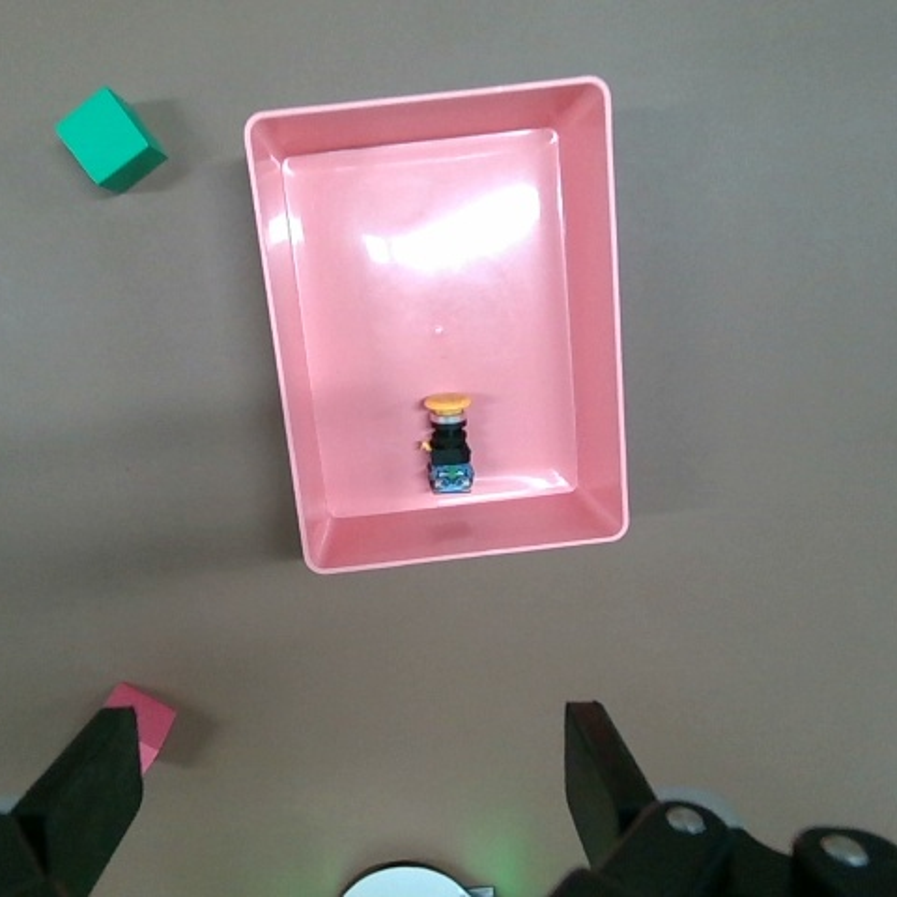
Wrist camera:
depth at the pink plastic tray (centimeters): 57
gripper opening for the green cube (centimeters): 5
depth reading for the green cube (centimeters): 51
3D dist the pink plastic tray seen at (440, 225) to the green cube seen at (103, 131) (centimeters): 25
